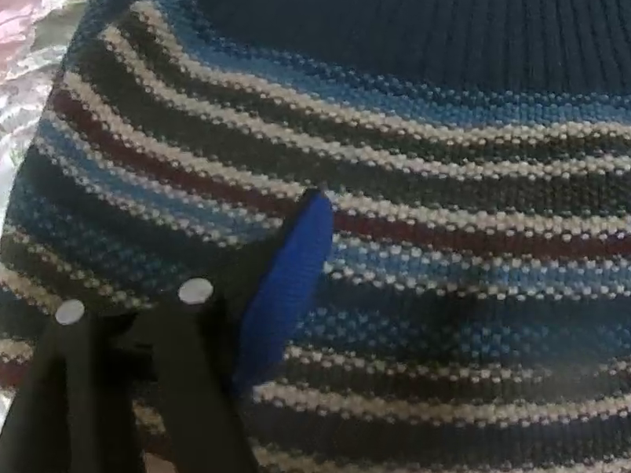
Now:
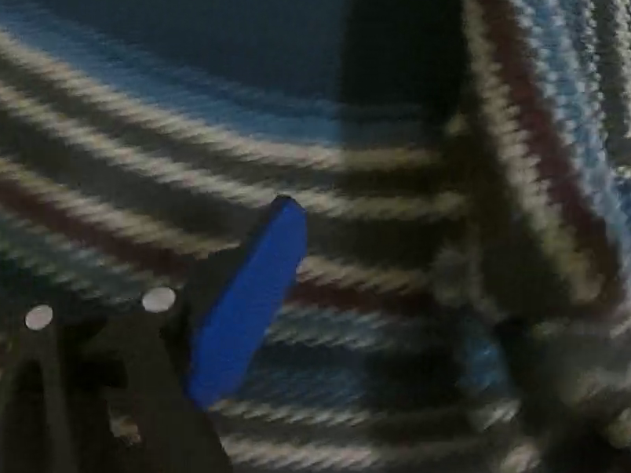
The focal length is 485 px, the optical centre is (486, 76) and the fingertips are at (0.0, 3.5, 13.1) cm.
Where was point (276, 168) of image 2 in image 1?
[475, 146]
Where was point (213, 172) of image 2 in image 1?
[416, 154]
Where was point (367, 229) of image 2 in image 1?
[568, 187]
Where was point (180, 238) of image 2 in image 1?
[390, 208]
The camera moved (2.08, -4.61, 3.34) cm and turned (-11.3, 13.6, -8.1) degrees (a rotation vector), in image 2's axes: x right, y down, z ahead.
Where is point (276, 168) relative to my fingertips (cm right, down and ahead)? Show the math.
Match in image 1: (475, 146)
Lens distortion: noticeable, but triangulation still works here
Corrected for the turn = (475, 146) rotated by (11.3, -13.6, 8.1) degrees = (354, 40)
Shift in y = 40 − 168 = -128 px
Pixels from centre = 40 − 76 = -36 px
Depth = (focal length × move down − pixels from centre × move ahead) ÷ shift = (485 × (-4.61) − (-36) × 3.34) ÷ (-128) = (-2235.85 − (-120.24)) ÷ (-128) = -2115.61 ÷ (-128) = 16.5 cm
Right of the camera ≈ -7.8 cm
Down from the camera ≈ 3.4 cm
From the fingertips = (right, down, depth) − fingertips = (-7.8, 3.4, 16.5) − (0.0, 3.5, 13.1) = (-7.8, -0.1, 3.4) cm
Would closing now pinch that exact spot? no
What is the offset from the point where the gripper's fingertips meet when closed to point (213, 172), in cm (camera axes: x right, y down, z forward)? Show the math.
Match in image 1: (416, 154)
Lens distortion: too large to triangulate
Depth ≈ 14.8 cm
Right of the camera ≈ -9.6 cm
Down from the camera ≈ 3.4 cm
From the fingertips = (right, down, depth) − fingertips = (-9.6, 3.4, 14.8) − (0.0, 3.5, 13.1) = (-9.6, -0.1, 1.7) cm
Would closing now pinch that exact spot? no
